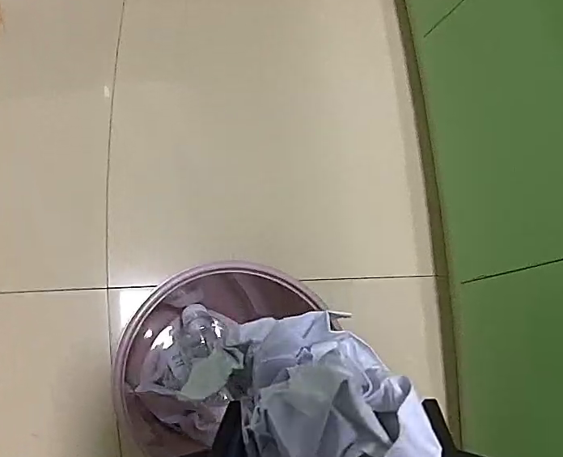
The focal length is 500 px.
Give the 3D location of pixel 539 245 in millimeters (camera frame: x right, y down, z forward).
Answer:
(288, 13, 506)

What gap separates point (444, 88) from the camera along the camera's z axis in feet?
2.26

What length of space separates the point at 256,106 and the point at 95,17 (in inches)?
11.34

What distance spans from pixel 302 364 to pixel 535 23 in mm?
568

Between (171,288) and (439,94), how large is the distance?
0.51 meters

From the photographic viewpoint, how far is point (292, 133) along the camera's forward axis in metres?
0.71

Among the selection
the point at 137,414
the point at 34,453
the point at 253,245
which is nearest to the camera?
the point at 137,414

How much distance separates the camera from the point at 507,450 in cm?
53.3

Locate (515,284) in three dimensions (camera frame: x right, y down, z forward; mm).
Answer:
(279, 62, 545)

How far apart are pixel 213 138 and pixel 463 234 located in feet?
1.20

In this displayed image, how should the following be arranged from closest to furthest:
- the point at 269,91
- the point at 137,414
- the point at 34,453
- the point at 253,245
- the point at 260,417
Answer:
the point at 260,417, the point at 137,414, the point at 34,453, the point at 253,245, the point at 269,91

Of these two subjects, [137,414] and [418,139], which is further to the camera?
[418,139]

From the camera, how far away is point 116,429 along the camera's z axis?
0.55 m

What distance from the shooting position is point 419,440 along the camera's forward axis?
3.47 inches

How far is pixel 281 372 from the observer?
9.7 cm

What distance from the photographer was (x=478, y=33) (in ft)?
1.98

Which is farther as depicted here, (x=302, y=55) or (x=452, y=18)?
(x=302, y=55)

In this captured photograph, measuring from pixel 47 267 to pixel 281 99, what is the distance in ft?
1.30

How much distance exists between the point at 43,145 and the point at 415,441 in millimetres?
639

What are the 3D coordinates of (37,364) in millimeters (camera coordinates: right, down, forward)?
(-302, 155, 539)

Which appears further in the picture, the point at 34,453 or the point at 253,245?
the point at 253,245

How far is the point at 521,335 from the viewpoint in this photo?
0.53 metres

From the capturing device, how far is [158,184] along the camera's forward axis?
63.5 cm
